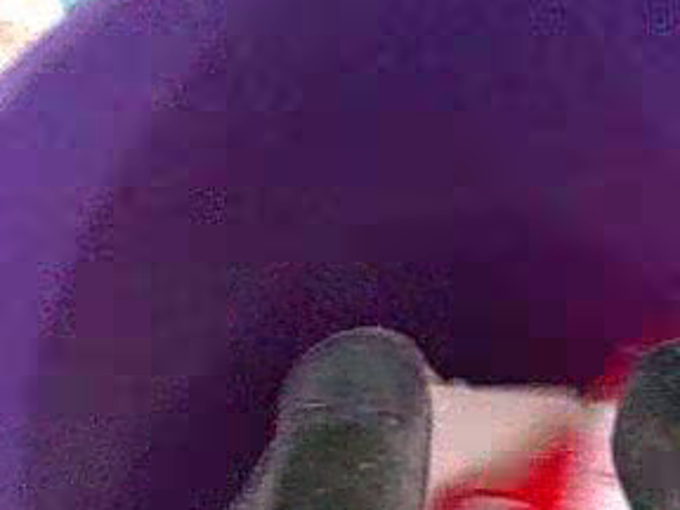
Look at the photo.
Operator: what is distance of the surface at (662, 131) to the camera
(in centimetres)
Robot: about 31.7 centimetres
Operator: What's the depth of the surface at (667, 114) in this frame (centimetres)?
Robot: about 31.1 centimetres
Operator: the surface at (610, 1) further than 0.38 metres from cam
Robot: nope
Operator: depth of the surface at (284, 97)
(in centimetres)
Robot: about 31.1 centimetres
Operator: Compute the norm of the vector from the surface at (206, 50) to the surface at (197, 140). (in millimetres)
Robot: about 30 millimetres
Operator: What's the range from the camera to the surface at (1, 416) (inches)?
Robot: about 10.1 inches
